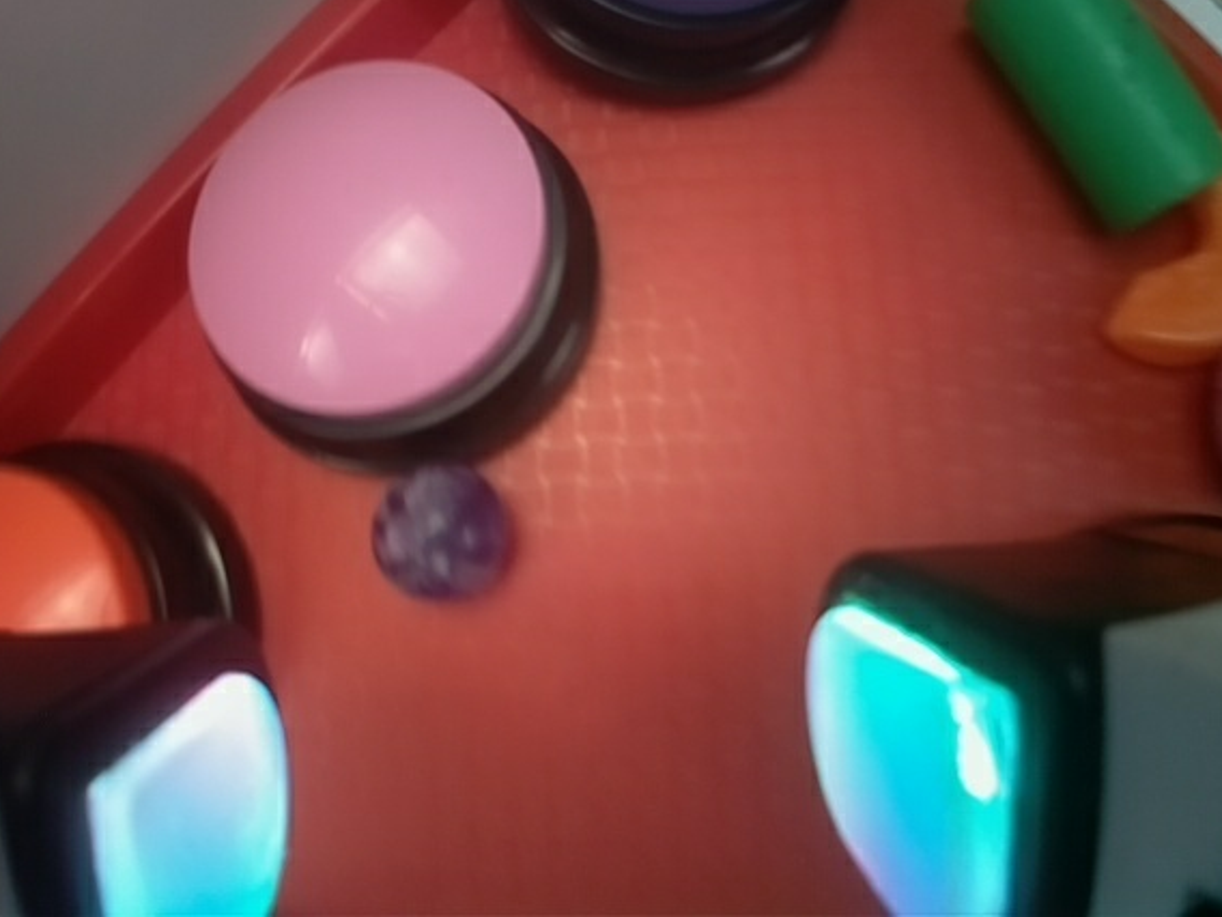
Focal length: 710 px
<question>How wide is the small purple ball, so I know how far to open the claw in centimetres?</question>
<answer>About 2.6 centimeters.</answer>
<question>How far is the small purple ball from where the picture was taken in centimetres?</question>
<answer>About 12.8 centimeters.</answer>
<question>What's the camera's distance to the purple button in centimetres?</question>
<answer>About 12.8 centimeters.</answer>
